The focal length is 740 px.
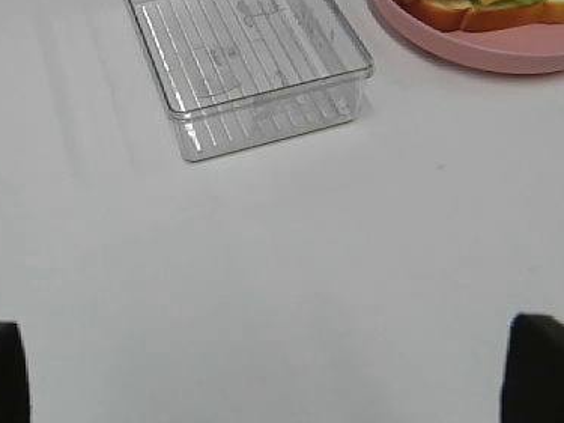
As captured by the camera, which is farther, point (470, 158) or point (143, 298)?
point (470, 158)

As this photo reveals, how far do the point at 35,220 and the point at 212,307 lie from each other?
0.124 m

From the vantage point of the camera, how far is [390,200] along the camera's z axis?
45.6 cm

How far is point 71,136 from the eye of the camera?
1.584ft

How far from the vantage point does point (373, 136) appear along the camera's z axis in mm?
489

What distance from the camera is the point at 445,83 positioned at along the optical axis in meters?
0.521

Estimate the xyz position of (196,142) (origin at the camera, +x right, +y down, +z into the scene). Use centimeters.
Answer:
(-5.4, -4.3, 46.2)

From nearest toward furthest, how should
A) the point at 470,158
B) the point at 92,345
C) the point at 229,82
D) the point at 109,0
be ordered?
the point at 92,345 < the point at 470,158 < the point at 229,82 < the point at 109,0

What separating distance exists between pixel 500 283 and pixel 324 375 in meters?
0.115

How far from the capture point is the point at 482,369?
389 millimetres

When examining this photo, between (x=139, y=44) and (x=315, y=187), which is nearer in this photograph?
(x=315, y=187)

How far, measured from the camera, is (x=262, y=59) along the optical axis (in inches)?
20.96

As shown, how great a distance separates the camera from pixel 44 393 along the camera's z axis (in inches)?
14.79

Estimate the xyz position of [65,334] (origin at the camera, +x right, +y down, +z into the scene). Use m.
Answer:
(-0.115, 0.065, 0.396)

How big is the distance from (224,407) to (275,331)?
0.159 feet

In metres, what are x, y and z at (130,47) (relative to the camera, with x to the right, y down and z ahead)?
(-0.112, -0.120, 0.538)

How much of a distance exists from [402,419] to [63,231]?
218mm

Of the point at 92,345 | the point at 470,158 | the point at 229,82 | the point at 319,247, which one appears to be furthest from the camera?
the point at 229,82

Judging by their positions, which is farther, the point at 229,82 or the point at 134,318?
the point at 229,82

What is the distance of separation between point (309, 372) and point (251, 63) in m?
0.239

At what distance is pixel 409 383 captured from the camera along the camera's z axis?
1.259ft

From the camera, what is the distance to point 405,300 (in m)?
0.413

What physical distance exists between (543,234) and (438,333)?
97 millimetres
